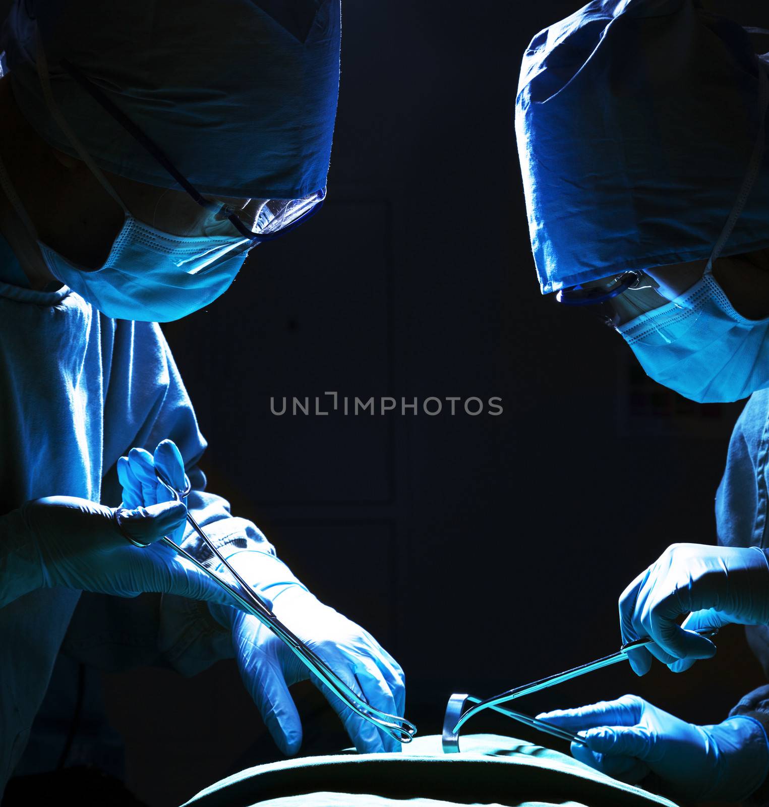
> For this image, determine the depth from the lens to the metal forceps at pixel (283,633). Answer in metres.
Somewhere near 0.722 metres.
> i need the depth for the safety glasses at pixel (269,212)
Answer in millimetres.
Approximately 754 millimetres.
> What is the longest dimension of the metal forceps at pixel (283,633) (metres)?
0.224 metres.
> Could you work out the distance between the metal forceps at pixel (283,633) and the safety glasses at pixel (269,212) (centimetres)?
roughly 26.1 centimetres
